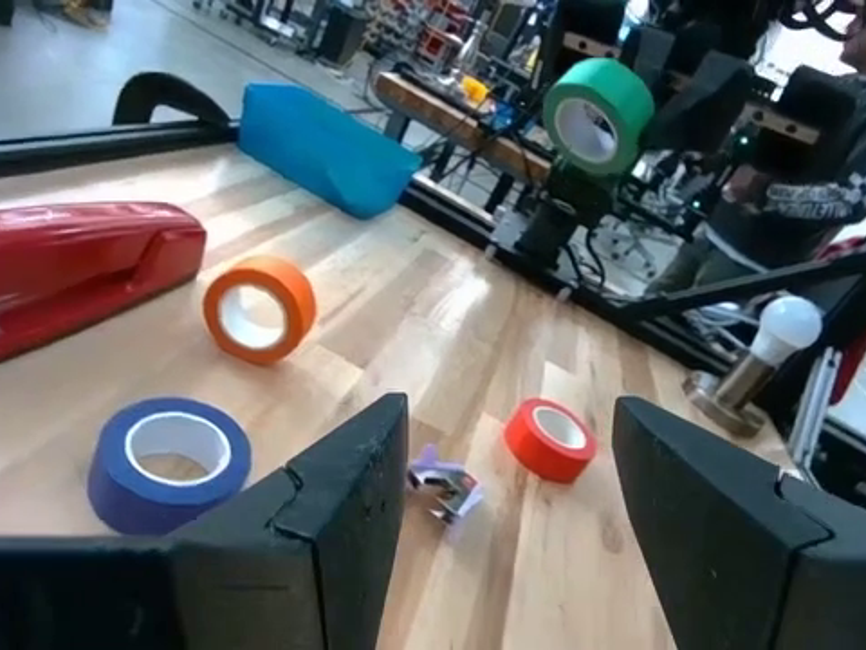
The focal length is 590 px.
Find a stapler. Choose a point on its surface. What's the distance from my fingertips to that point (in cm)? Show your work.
Where the fingertips would meet: at (514, 432), depth ≈ 11.0 cm
Stapler: at (20, 271), depth ≈ 26.5 cm
Ahead = object depth - fingertip depth = 26.5 - 11.0 = 15.5 cm
Right of the fingertips ≈ -21.2 cm
Down from the fingertips ≈ -4.6 cm
Distance = sqrt(ahead^2 + right^2 + down^2) = sqrt(15.5^2 + (-21.2)^2 + (-4.6)^2) = 26.7 cm
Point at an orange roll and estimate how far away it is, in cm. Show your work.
Position in the image: (258, 343)
Opposite edges: (220, 348), (298, 271)
Apparent size = sqrt((298 - 220)^2 + (348 - 271)^2) = 110 px
True size ≈ 6.8 cm
Distance = focal length * true size / apparent size = 590 * 6.8 / 110 = 36.5 cm
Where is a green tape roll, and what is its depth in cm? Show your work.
Position in the image: (598, 100)
Opposite edges: (562, 155), (639, 78)
Apparent size = sqrt((639 - 562)^2 + (155 - 78)^2) = 109 px
True size ≈ 5.9 cm
Distance = focal length * true size / apparent size = 590 * 5.9 / 109 = 31.9 cm
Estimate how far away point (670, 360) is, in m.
0.765
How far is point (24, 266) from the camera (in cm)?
26.6
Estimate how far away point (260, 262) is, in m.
0.349
